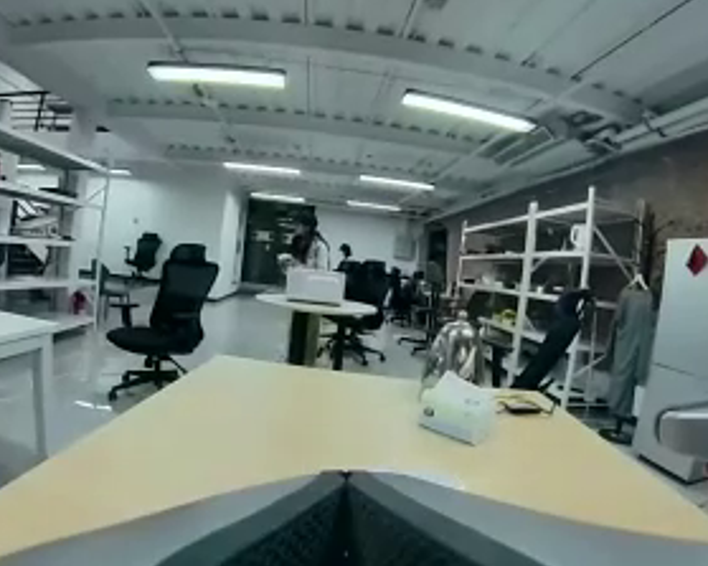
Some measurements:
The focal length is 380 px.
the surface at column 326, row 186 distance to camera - 5.5 m.
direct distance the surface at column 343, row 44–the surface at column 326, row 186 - 3.0 m.
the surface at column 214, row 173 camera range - 5.3 m.
